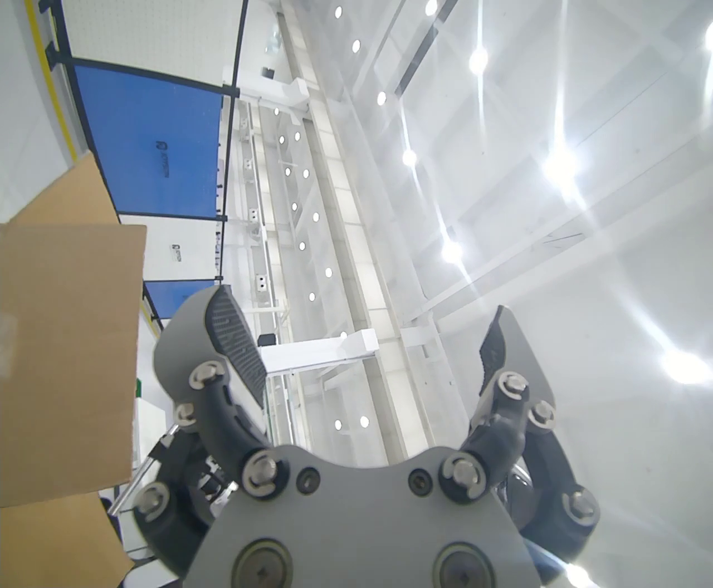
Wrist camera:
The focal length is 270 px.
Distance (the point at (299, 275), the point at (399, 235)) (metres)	3.34
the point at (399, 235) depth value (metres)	5.88
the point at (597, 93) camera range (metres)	2.78
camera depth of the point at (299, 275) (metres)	7.75
